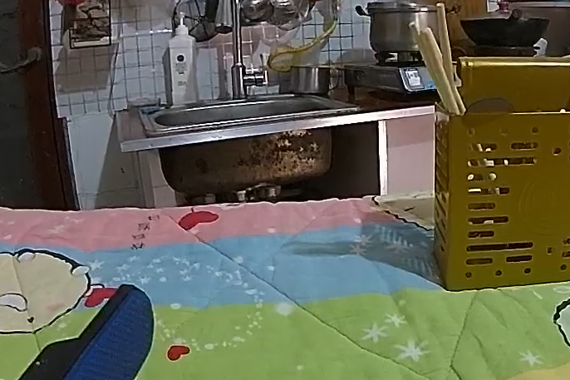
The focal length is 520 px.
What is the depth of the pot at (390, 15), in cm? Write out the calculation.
True size ≈ 21.5 cm
Edges: (369, 35), (437, 10)
Apparent size = √((437 - 369)² + (35 - 10)²) = 72 px
Distance from the camera = focal length · true size / apparent size = 520 · 21.5 / 72 = 155.3 cm
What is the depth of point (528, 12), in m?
2.101
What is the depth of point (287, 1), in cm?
159.5
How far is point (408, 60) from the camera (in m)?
1.493
